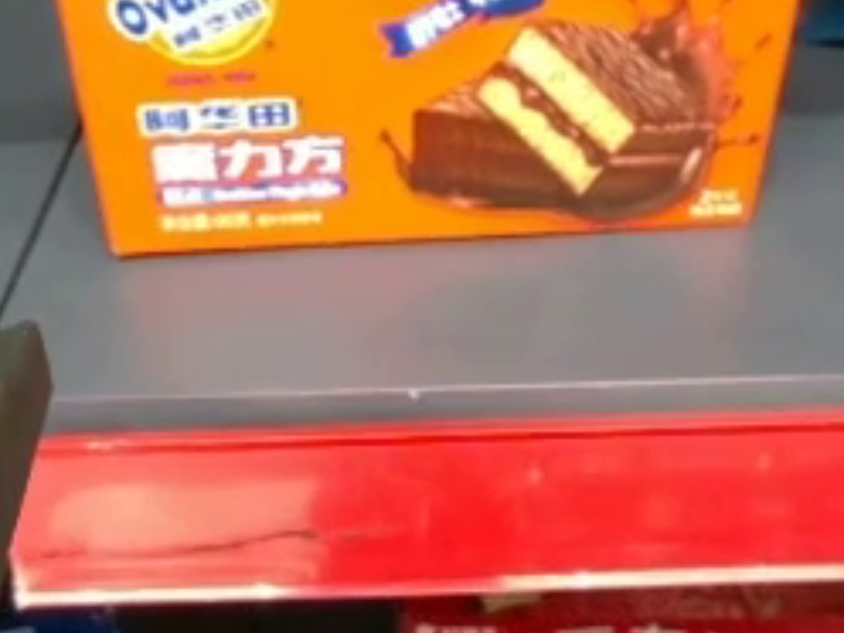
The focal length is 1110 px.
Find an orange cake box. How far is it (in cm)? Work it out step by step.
Position in the image: (427, 8)
Edge pixels: (66, 37), (797, 6)
Span in pixels = √((797 − 66)² + (37 − 6)²) = 732 px
True span ≈ 17.8 cm
Distance from the camera = focal length × true span / span in pixels = 1110 × 17.8 / 732 = 27.0 cm
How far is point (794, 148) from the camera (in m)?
0.346
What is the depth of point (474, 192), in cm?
29.9
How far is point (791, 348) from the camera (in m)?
0.268
